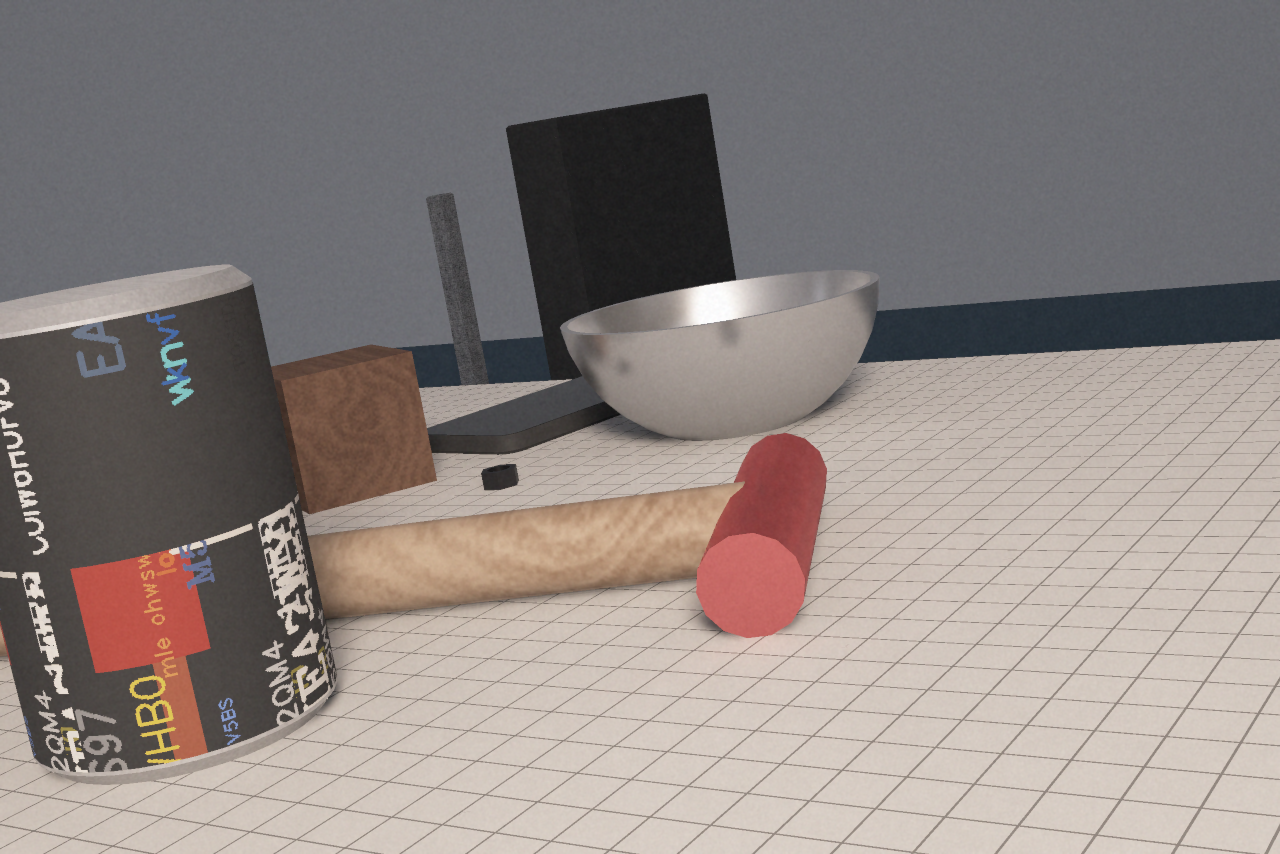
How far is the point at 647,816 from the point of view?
0.30 meters

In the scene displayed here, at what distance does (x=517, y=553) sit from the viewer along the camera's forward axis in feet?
1.46

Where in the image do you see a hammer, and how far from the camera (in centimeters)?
(601,548), 44.1 centimeters

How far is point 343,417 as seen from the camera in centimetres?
62.3

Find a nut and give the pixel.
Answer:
(500,477)

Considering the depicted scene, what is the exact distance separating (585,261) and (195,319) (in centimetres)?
255.3

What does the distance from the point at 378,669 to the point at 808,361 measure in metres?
0.24

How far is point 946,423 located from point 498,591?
21.2 cm

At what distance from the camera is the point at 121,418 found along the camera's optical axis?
34.9cm

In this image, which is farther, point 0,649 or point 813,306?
point 813,306

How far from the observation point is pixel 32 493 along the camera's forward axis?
1.152 ft

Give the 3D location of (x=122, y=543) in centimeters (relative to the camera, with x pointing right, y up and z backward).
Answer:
(-11.4, -2.6, -35.3)

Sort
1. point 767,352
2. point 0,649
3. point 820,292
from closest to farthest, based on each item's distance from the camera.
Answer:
1. point 0,649
2. point 767,352
3. point 820,292

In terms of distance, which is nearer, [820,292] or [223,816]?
[223,816]

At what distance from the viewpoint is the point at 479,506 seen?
0.59 metres

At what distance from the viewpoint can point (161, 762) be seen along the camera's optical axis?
0.36 meters

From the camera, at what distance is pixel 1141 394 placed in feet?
1.92

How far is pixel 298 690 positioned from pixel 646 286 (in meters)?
2.69

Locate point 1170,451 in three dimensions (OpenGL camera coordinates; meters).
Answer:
(0.165, -0.008, -0.500)
